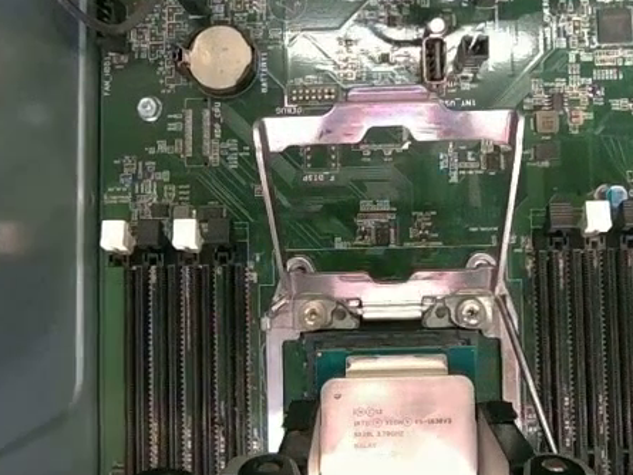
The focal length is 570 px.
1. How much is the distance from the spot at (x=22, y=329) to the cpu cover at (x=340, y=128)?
Approximately 10 cm
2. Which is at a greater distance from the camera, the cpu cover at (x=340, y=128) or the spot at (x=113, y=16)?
The spot at (x=113, y=16)
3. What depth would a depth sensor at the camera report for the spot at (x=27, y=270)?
Approximately 15 cm
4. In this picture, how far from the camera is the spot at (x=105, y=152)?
Approximately 18 cm
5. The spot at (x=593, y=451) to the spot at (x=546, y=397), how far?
Approximately 2 cm
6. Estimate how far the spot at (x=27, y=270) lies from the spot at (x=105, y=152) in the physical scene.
Approximately 5 cm
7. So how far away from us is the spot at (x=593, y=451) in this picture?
Approximately 16 cm
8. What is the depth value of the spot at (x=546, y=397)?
Approximately 16 cm
